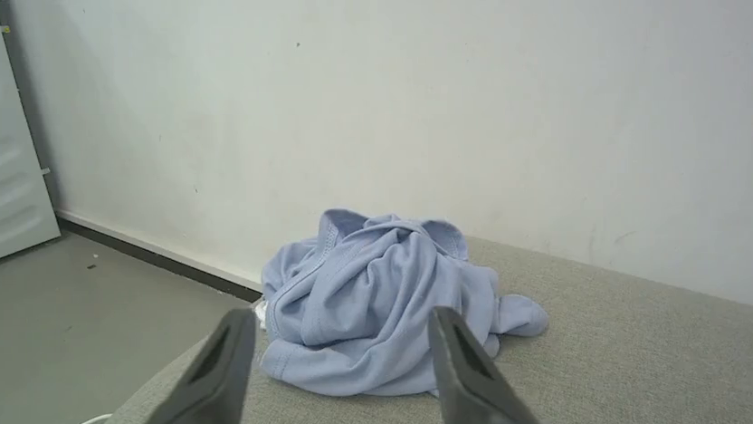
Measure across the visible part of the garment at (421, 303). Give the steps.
Actual size: about 22.3 cm
Edge pixels: (264, 301), (541, 306)
Apparent size = sqrt((541 - 264)^2 + (306 - 301)^2) = 277 px
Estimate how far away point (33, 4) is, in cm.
108.6
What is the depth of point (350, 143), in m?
0.78
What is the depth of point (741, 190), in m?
0.52
